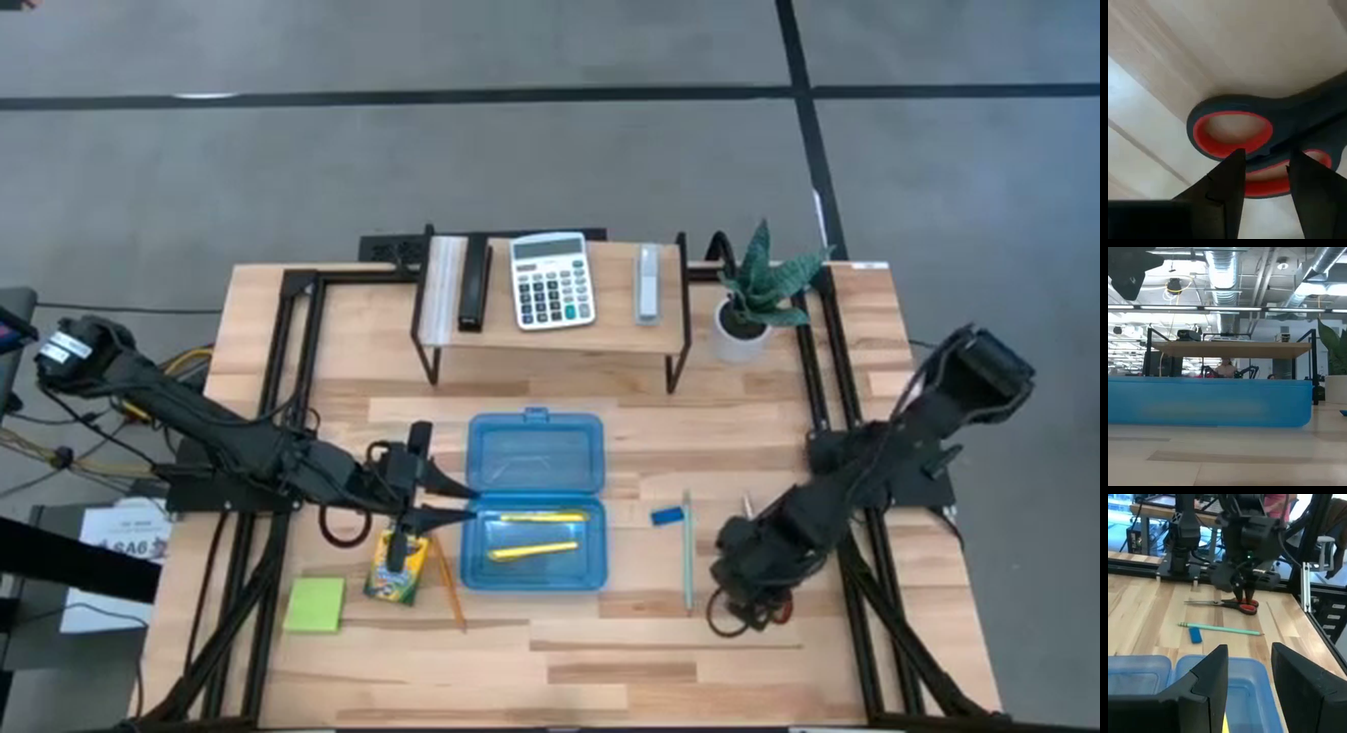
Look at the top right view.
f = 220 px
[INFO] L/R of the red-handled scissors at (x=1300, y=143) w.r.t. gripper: right
